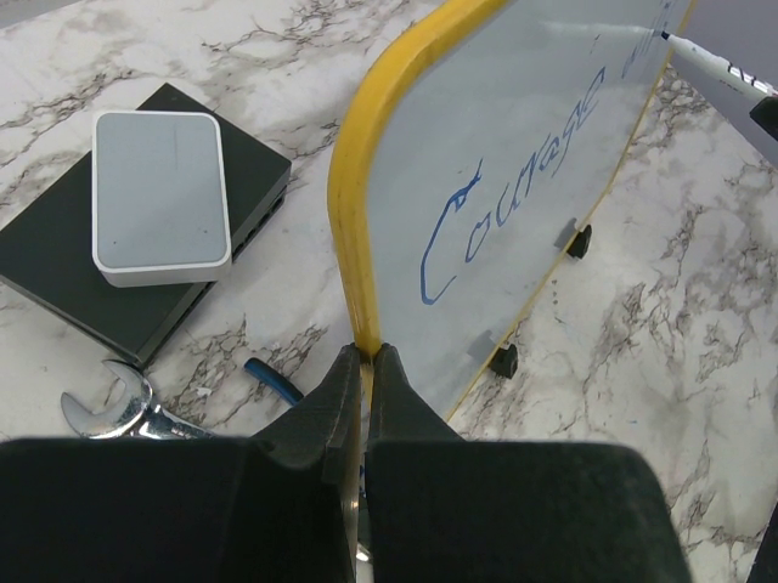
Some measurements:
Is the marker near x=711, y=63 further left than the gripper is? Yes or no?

no

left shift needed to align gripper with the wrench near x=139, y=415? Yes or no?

yes

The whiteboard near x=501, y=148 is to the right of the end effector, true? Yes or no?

yes

